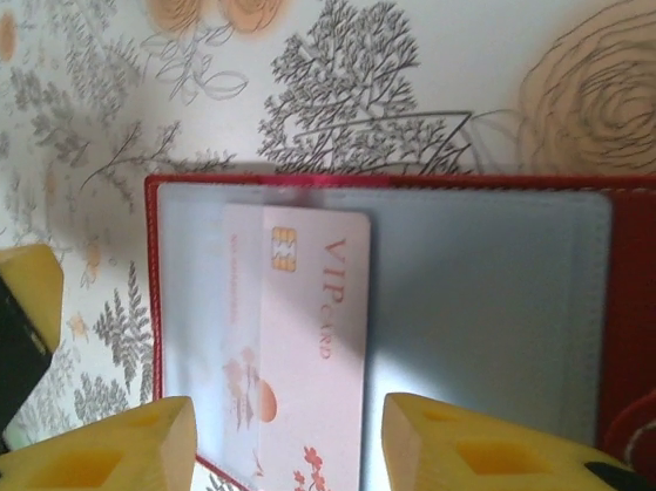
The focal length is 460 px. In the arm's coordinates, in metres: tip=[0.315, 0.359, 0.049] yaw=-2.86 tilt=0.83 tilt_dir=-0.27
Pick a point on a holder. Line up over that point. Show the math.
Holder: pixel (630, 312)
Going straight down, the gripper lands at: (376, 373)
Gap right in the picture ≈ 0.053 m
Gap up in the picture ≈ 0.022 m
Picture right, in the arm's axes = (cos(yaw), sin(yaw)) = (cos(-2.86), sin(-2.86)) = (-0.961, -0.278)
Picture up, in the arm's axes = (-sin(yaw), cos(yaw)) = (0.278, -0.961)
Move = gap right * picture right + gap up * picture up = 0.053 * (-0.961, -0.278) + 0.022 * (0.278, -0.961) = (-0.045, -0.036) m
New position = tip + move = (0.315, 0.359) + (-0.045, -0.036) = (0.270, 0.323) m
Distance to move = sqrt((-0.045)^2 + (-0.036)^2) = 0.058 m
Lined up before the move (within 0.02 m)? 0.058 >= 0.02, so no
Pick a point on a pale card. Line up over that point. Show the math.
Pale card: pixel (298, 335)
Going straight down, the gripper lands at: (376, 373)
Gap right in the picture ≈ -0.023 m
Gap up in the picture ≈ 0.007 m
Picture right, in the arm's axes = (cos(yaw), sin(yaw)) = (cos(-2.86), sin(-2.86)) = (-0.961, -0.278)
Picture up, in the arm's axes = (-sin(yaw), cos(yaw)) = (0.278, -0.961)
Move = gap right * picture right + gap up * picture up = -0.023 * (-0.961, -0.278) + 0.007 * (0.278, -0.961) = (0.024, 0.000) m
New position = tip + move = (0.315, 0.359) + (0.024, 0.000) = (0.339, 0.359) m
Distance to move = sqrt(0.024^2 + 0.000^2) = 0.024 m
Lined up before the move (within 0.02 m)? 0.024 >= 0.02, so no
